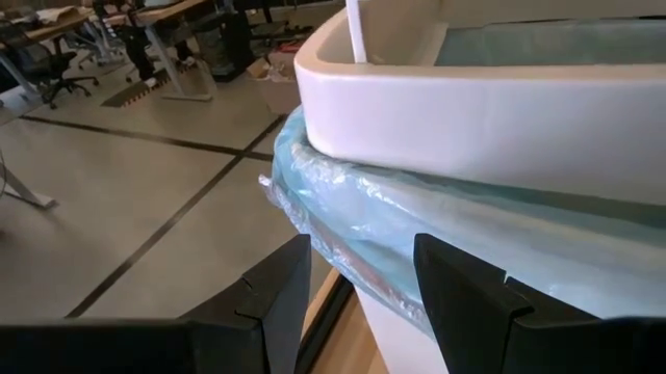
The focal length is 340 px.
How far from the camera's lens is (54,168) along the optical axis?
2.73m

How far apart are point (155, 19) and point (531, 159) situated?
11.195ft

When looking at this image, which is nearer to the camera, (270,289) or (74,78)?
(270,289)

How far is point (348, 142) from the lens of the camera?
0.13 meters

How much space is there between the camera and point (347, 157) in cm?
13.6

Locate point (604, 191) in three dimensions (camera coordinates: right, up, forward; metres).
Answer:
(0.079, -0.001, 0.098)

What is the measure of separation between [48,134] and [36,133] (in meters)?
0.21

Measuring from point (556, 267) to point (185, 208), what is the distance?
209.4cm

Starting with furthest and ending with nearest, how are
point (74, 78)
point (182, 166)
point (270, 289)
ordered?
point (74, 78) > point (182, 166) > point (270, 289)

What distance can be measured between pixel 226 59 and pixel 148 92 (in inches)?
40.61

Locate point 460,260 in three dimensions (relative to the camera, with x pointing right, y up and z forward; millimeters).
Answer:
(31, -18, 83)

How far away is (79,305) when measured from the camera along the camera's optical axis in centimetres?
157.1

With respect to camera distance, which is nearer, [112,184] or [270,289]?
[270,289]

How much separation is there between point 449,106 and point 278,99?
258.5 cm

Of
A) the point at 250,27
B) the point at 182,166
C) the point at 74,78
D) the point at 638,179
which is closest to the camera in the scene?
the point at 638,179

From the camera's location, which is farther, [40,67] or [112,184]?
[40,67]

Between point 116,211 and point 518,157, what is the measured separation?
2.46 metres

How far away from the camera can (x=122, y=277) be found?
1653 millimetres

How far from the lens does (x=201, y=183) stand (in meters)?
2.14

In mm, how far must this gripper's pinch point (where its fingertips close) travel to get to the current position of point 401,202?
26

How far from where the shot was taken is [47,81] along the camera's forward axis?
3.98m

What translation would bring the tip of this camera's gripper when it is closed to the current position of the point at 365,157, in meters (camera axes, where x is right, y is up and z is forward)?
(0.002, 0.032, 0.021)

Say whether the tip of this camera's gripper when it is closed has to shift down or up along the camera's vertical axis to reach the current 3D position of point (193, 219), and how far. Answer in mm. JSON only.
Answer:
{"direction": "down", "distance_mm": 149}

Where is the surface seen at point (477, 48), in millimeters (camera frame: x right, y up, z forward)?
(93, 93, 219)

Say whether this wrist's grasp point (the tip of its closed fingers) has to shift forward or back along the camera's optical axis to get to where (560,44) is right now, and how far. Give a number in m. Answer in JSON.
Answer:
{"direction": "forward", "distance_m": 0.098}

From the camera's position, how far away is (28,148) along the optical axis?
3166mm

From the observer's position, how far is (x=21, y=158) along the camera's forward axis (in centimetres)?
303.1
